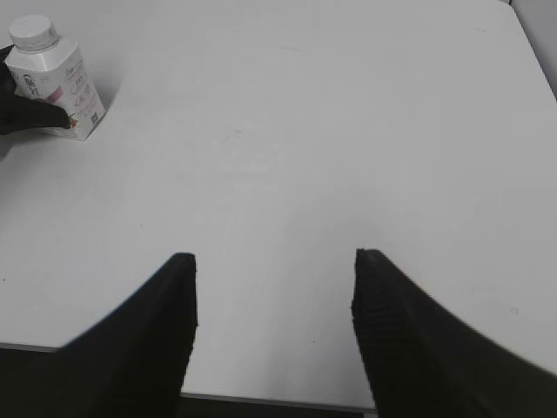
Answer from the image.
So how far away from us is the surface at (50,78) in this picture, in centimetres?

38.8cm

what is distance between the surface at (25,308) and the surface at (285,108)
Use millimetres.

316mm

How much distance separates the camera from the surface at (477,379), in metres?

0.064m

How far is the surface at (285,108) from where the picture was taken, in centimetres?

48.7cm

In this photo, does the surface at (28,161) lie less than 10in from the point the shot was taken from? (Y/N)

N

